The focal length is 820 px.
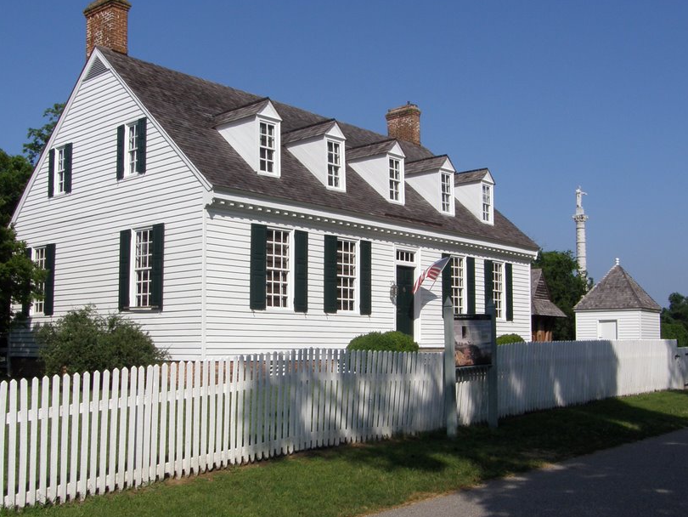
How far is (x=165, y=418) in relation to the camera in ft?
29.2

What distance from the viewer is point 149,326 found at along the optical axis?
18.4m

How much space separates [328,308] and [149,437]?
1143 cm

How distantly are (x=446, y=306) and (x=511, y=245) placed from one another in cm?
1520

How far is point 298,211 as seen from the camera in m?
19.2

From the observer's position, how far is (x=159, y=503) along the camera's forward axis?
7.87m

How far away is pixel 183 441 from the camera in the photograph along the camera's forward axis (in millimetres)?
9550

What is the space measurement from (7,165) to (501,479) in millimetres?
24048

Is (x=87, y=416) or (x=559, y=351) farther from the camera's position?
(x=559, y=351)

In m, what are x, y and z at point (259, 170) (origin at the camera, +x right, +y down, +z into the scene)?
(-2.00, -2.08, 19.52)

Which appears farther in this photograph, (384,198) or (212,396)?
(384,198)

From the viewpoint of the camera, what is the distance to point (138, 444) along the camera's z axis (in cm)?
867

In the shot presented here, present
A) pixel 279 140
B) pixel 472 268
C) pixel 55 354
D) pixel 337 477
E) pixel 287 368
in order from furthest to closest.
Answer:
pixel 472 268
pixel 279 140
pixel 55 354
pixel 287 368
pixel 337 477

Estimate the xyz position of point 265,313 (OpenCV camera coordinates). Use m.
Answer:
(-1.78, 1.24, 18.58)

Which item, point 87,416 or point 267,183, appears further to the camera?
point 267,183

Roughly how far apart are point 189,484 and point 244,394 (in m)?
1.46

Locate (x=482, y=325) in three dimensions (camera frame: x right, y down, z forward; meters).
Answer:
(2.19, 1.06, 13.15)

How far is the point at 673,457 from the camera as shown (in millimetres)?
11303

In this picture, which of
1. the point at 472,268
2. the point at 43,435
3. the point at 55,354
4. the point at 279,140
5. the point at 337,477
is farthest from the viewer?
the point at 472,268

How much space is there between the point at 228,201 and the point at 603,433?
883 cm

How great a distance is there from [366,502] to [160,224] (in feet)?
38.0

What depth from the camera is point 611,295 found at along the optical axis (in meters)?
39.5

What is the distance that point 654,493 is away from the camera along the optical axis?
8.69m
